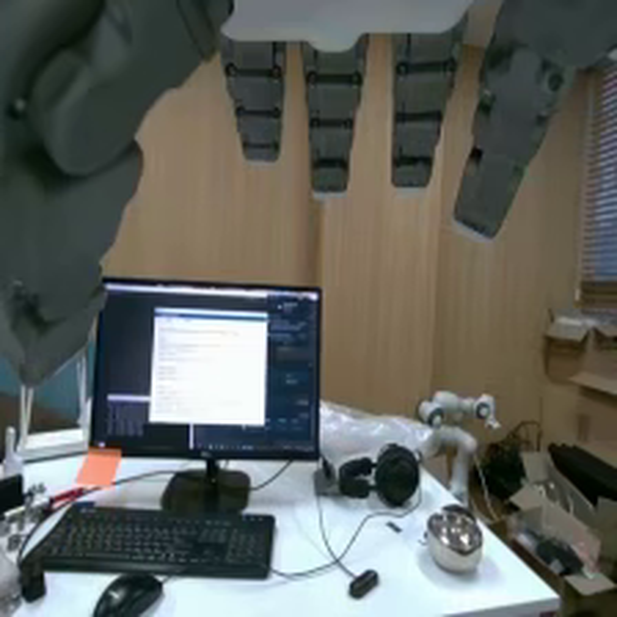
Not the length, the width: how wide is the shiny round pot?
around 4.0 inches

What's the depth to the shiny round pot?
around 29.0 inches

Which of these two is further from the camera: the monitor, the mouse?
the monitor

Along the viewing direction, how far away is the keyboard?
around 28.6 inches

